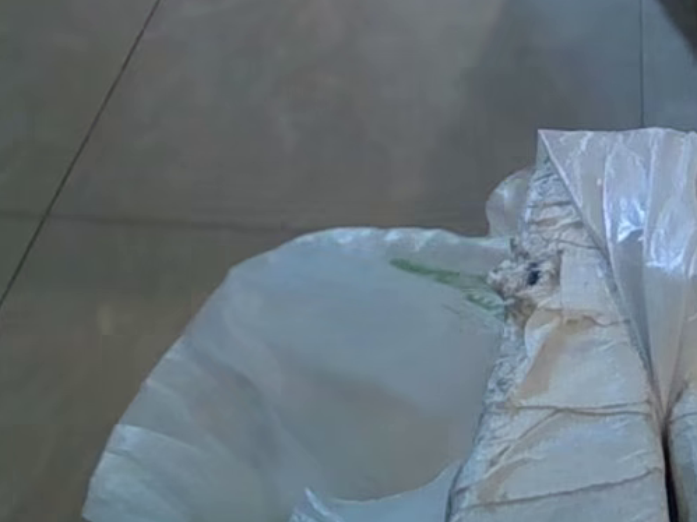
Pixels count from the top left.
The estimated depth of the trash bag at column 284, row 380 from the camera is 30.9 cm.
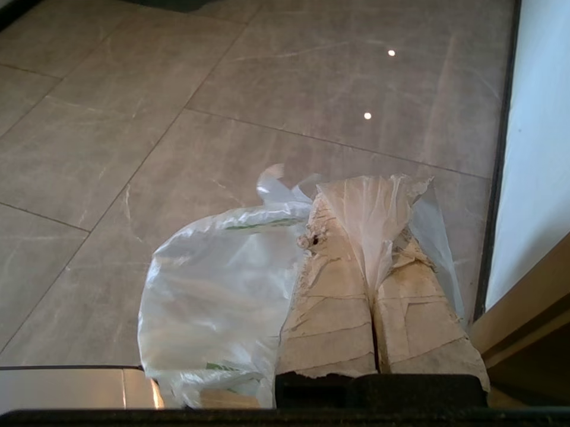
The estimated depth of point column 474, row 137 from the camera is 93.4 cm.
